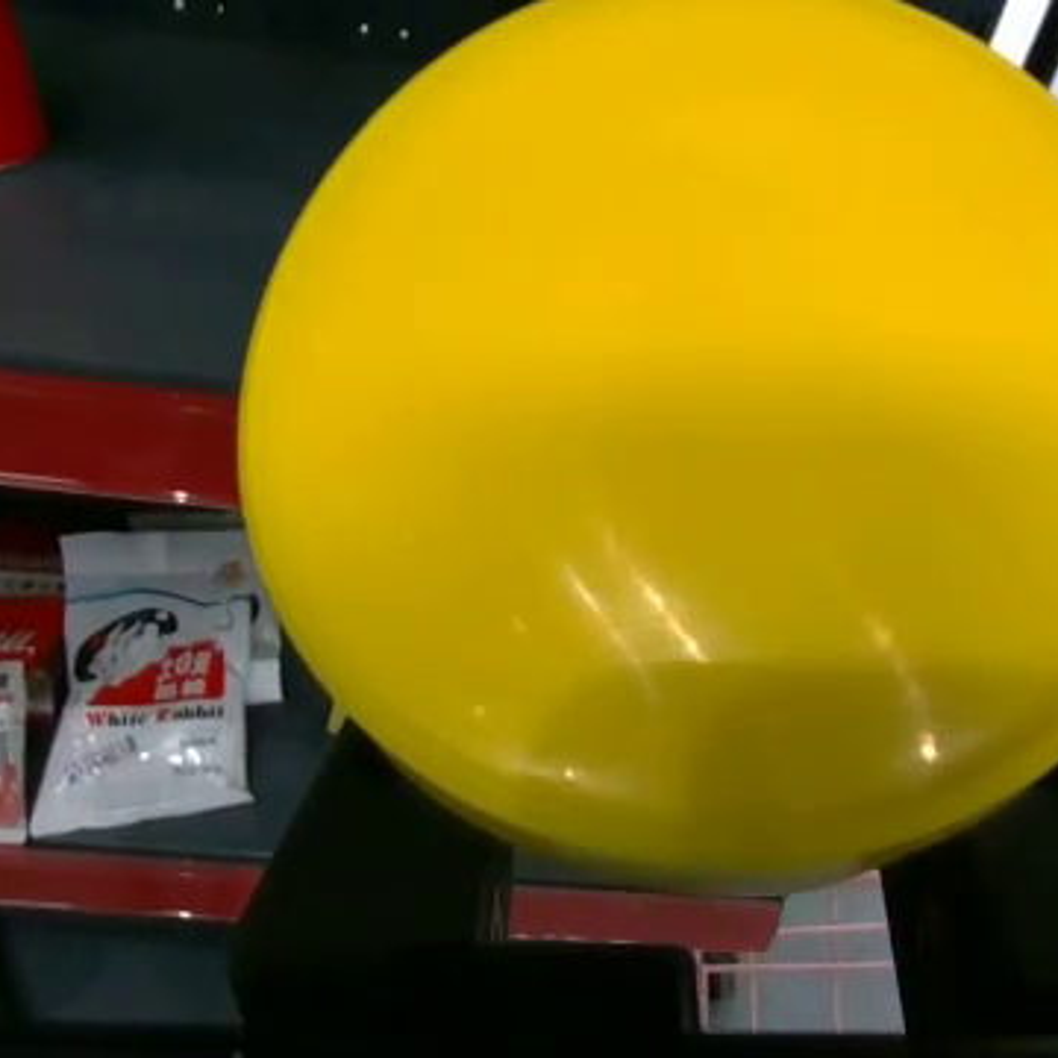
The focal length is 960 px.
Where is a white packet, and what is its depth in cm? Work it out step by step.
Pixel: (148, 739)
Opposite edges: (139, 821), (168, 576)
Apparent size = sqrt((168 - 139)^2 + (821 - 576)^2) = 247 px
True size ≈ 17.6 cm
Depth = focal length * true size / apparent size = 960 * 17.6 / 247 = 68.4 cm
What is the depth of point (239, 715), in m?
0.68
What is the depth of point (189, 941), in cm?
97.9
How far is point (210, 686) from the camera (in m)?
0.68
